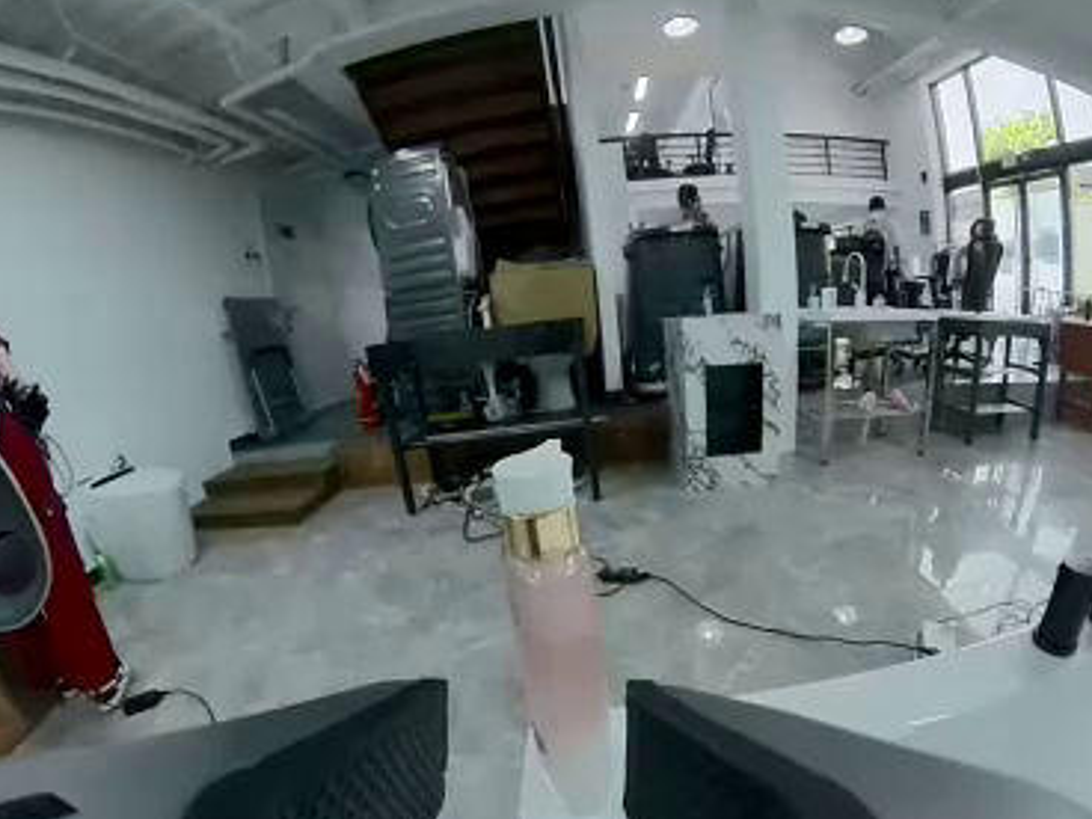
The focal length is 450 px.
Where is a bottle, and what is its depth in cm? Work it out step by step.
Pixel: (550, 568)
Endpoints: (519, 632), (598, 622)
Size in pixels = sqrt((598 - 519)**2 + (632 - 622)**2) = 80 px
True size ~ 4.1 cm
Distance = focal length * true size / size in pixels = 450 * 4.1 / 80 = 23.1 cm
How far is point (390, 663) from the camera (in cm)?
120.8
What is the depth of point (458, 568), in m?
1.671
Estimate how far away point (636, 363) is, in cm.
257.7
